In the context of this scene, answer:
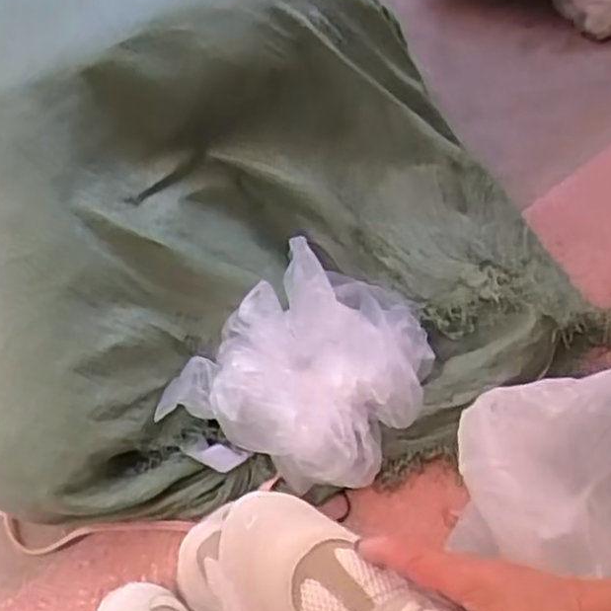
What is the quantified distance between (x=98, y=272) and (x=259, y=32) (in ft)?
1.005

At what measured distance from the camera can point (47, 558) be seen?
2.222 ft

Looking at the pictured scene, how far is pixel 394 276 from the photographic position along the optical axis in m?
0.806

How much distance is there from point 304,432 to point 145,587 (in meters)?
0.185

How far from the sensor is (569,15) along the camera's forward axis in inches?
52.72

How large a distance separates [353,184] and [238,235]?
0.152m

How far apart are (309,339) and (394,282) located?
162 mm

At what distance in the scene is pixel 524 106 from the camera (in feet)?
3.806

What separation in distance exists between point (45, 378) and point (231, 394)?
0.542 feet

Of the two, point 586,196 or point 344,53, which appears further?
point 586,196

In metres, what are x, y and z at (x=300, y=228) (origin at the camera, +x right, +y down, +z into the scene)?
(-0.006, -0.087, 0.801)

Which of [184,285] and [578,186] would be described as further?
[578,186]

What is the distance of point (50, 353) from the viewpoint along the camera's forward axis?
1.891 ft

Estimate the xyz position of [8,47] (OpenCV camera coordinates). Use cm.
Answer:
(-29.8, -25.8, 69.1)

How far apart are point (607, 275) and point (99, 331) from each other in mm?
676

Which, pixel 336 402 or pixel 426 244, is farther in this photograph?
pixel 426 244

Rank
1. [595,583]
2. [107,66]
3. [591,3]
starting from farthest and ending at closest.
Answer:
[591,3]
[107,66]
[595,583]

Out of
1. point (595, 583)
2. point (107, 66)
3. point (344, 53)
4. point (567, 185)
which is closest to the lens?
point (595, 583)

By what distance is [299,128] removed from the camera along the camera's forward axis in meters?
0.783

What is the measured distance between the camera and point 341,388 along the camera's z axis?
0.684 m

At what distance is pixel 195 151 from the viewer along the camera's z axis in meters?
0.743

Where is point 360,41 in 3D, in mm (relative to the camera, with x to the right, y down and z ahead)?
(62, -299, 795)

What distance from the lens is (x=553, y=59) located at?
4.032ft
